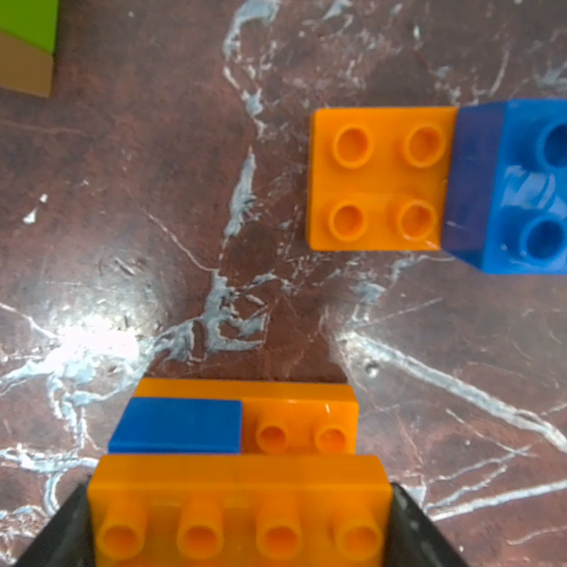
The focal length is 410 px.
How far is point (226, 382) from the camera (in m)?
0.120
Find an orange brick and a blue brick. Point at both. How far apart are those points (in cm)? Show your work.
Orange brick: pixel (381, 152), depth ≈ 9.5 cm
Blue brick: pixel (555, 175), depth ≈ 7.9 cm
Gap in the image plane ≈ 2.9 cm
Depth gap = 9.5 - 7.9 = 1.6 cm
Total distance = sqrt(gap in the image plane^2 + depth gap^2) = sqrt(2.9^2 + 1.6^2) = 3.3 cm
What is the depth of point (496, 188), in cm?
8.0
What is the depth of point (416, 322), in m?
0.118
